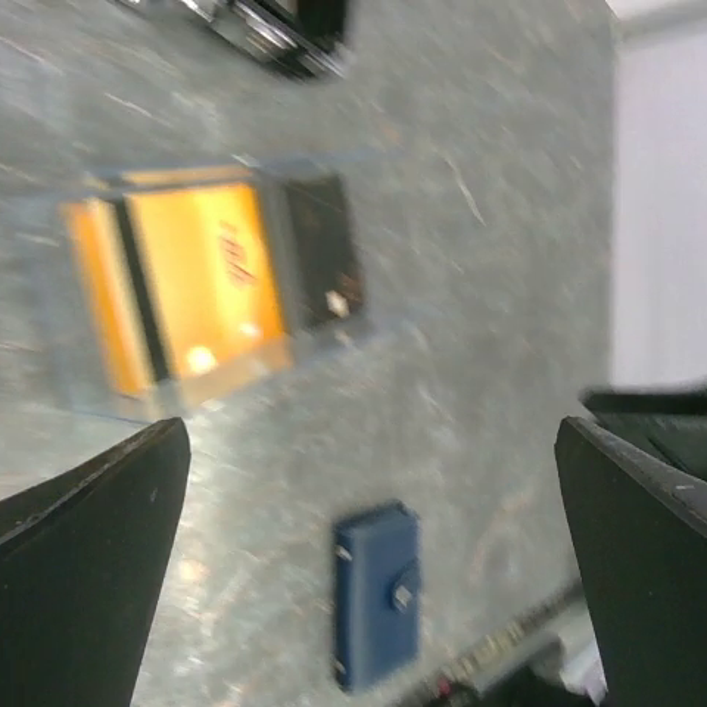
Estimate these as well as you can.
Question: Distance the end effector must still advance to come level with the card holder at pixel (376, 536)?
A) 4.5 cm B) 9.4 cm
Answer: B

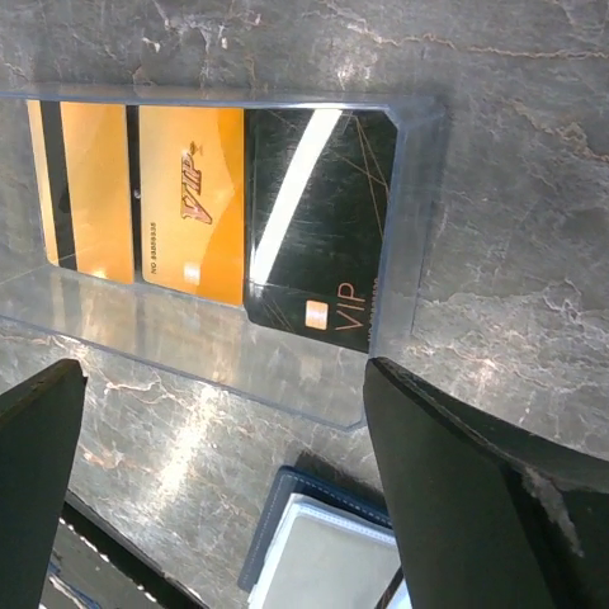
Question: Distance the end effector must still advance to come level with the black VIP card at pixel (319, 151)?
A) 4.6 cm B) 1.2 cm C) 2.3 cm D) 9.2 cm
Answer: D

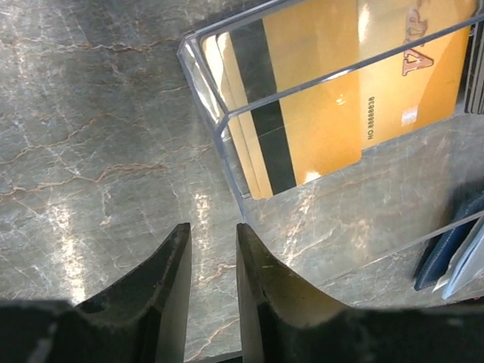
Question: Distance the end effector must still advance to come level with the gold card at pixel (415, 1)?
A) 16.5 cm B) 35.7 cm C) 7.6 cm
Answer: C

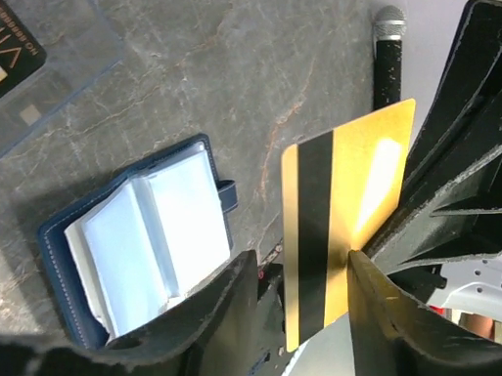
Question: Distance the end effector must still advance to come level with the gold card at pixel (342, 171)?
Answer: 0.7 cm.

